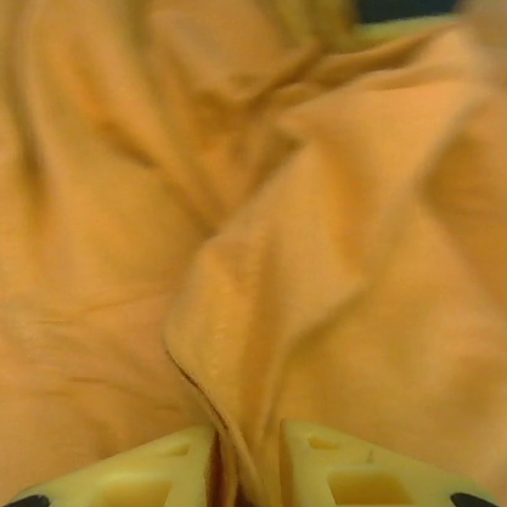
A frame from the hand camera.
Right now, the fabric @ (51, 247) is 8.4 cm from the gripper tips.
